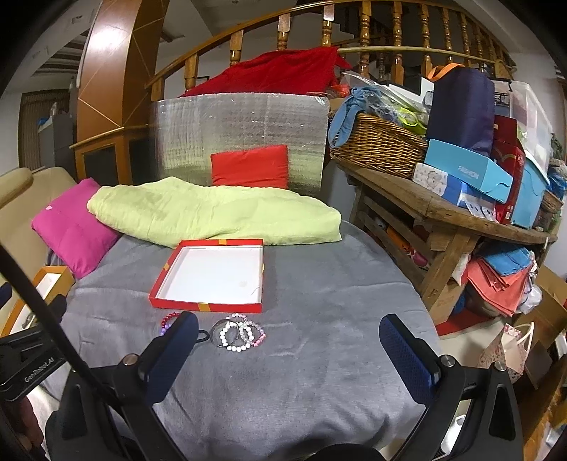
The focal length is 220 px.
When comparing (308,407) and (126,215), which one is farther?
(126,215)

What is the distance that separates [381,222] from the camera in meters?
1.160

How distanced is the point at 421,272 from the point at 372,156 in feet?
1.664

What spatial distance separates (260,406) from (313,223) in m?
0.545

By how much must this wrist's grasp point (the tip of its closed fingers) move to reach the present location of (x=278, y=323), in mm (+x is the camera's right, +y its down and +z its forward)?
(-20, 117, 307)

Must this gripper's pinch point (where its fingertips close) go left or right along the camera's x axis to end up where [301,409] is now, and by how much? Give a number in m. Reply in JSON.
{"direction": "right", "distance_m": 0.023}

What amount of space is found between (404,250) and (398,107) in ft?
2.163

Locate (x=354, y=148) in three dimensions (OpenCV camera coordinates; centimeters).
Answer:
(26.7, -40.5, 77.1)

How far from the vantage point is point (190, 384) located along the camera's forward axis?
30.0cm

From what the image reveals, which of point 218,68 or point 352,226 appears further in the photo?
point 218,68

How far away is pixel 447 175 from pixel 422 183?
0.138 metres

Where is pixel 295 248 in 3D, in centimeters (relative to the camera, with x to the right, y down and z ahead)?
(2.8, -0.4, 69.5)

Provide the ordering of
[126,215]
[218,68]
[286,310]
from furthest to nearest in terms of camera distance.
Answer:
[218,68], [126,215], [286,310]

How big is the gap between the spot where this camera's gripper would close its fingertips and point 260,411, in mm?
275

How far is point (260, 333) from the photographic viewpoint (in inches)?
16.13

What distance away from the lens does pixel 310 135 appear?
41.37 inches

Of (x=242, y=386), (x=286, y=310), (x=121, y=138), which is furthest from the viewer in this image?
(x=121, y=138)

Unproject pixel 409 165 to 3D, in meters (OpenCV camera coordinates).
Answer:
(0.486, -0.337, 0.721)

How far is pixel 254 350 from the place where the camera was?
1.235ft

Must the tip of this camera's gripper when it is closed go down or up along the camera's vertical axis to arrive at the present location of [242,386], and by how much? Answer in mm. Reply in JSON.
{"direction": "down", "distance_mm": 196}

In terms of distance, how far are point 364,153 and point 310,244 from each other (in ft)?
1.398

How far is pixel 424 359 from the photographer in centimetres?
6.6

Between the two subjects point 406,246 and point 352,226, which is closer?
point 352,226

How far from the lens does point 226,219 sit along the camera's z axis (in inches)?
26.88

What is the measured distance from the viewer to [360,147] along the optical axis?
0.751m

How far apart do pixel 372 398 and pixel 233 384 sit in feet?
0.824

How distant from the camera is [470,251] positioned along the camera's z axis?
60.4 cm
